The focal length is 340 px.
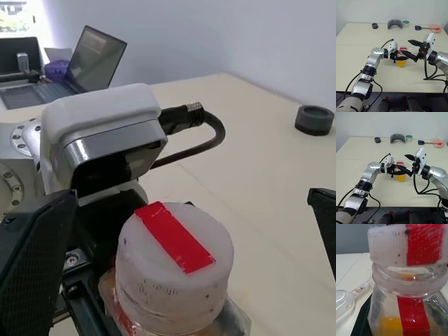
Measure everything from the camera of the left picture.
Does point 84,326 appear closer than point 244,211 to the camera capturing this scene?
Yes

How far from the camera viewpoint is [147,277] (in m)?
0.094

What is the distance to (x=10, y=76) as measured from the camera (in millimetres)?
1032

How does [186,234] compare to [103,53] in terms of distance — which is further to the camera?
[103,53]

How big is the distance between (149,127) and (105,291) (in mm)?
64

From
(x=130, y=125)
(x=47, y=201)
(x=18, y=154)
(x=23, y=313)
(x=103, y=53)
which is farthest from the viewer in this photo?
(x=103, y=53)

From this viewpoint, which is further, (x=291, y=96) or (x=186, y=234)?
(x=291, y=96)

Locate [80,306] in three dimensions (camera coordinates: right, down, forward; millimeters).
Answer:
(-35, 56, 137)

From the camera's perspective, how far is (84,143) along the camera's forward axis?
12.3cm

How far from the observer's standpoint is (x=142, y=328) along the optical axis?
106 mm

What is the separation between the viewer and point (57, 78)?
1068 mm

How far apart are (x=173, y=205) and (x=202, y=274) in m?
0.028

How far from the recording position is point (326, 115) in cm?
61.0

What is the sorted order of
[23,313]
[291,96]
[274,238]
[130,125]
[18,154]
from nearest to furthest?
[23,313]
[130,125]
[18,154]
[274,238]
[291,96]

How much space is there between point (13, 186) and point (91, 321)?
0.349ft

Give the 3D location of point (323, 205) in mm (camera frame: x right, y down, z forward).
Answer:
(44, 10, 97)

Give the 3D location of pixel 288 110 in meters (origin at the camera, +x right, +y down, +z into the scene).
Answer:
(0.244, -0.117, 0.694)

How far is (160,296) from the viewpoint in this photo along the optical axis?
0.311ft

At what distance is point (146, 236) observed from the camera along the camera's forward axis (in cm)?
10.6

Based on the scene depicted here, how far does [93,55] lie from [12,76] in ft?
0.882

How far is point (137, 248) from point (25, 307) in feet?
0.135

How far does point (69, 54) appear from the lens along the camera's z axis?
3.467 ft

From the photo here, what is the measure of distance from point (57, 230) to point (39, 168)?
0.124 meters
